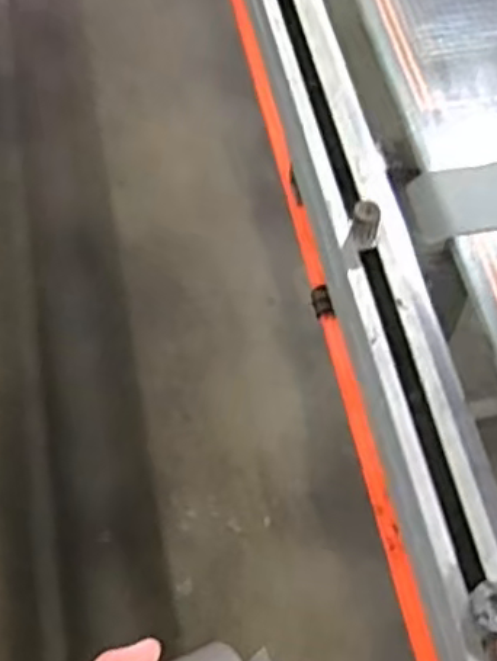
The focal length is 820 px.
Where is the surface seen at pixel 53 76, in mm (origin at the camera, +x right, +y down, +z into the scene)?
(-413, -520, 1818)

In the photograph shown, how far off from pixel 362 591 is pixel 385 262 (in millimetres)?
707

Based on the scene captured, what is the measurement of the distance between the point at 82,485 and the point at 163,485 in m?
0.138

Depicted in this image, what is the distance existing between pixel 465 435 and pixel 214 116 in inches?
49.06

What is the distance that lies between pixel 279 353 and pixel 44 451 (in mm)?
466

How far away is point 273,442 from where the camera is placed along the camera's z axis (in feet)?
4.730

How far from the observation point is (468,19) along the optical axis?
3.072 feet

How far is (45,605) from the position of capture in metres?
1.261

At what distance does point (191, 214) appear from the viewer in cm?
166.9

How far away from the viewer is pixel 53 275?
1.578 meters

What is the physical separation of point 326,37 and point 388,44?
65 mm

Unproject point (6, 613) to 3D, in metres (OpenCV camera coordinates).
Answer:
(-0.384, 0.450, 1.238)

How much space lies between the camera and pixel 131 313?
1514 millimetres

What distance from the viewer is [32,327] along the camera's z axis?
4.959 feet

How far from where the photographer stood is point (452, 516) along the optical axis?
1.954 feet

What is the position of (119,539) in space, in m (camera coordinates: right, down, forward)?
(-0.214, 0.350, 1.316)

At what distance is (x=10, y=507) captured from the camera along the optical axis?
4.345ft

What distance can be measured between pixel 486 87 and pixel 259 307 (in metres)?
0.755
